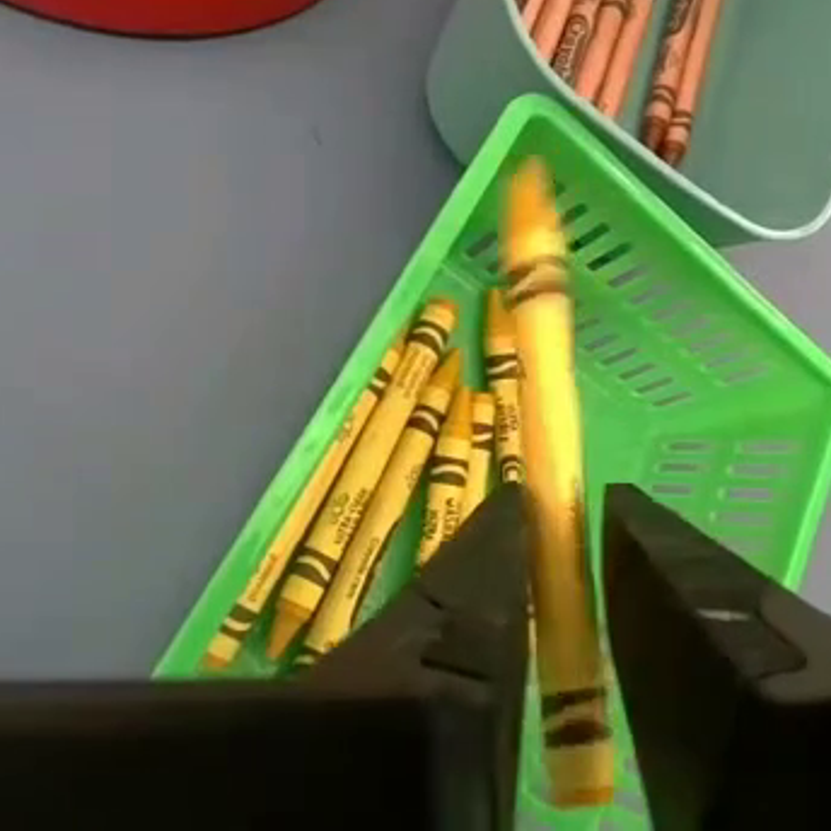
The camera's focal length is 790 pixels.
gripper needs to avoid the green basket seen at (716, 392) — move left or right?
left
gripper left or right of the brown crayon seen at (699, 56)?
left
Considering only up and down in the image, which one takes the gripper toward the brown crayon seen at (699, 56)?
up
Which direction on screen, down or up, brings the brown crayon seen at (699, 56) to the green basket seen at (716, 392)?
down
